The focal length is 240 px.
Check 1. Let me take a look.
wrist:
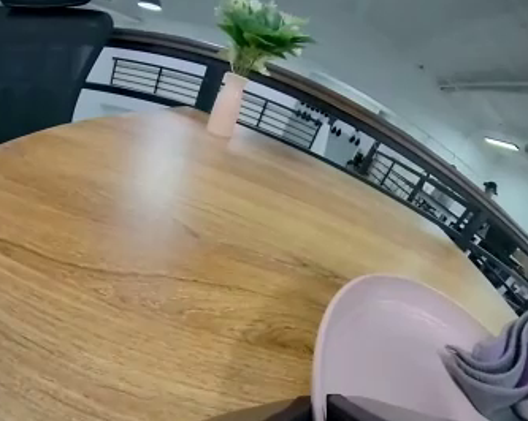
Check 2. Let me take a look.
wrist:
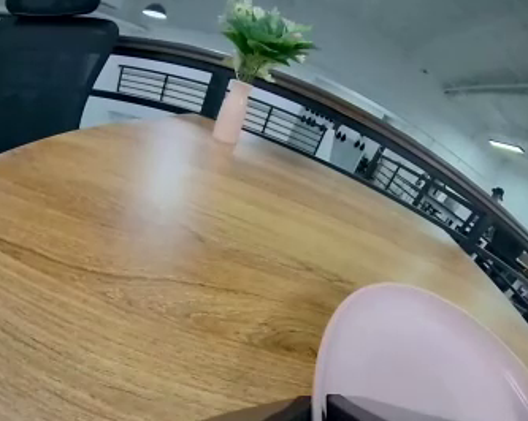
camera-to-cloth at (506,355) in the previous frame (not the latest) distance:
9.8 cm
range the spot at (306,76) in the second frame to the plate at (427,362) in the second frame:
622.1 cm
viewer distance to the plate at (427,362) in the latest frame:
13.0 cm
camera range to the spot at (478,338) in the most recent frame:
14.3 cm
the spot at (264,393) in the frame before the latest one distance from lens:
9.7 cm
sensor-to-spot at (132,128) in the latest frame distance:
43.7 cm
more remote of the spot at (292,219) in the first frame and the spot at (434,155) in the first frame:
The spot at (434,155) in the first frame
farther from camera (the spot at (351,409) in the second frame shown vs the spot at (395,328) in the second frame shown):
The spot at (395,328) in the second frame shown
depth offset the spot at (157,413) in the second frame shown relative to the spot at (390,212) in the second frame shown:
-50.1 cm
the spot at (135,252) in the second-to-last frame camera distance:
16.0 cm
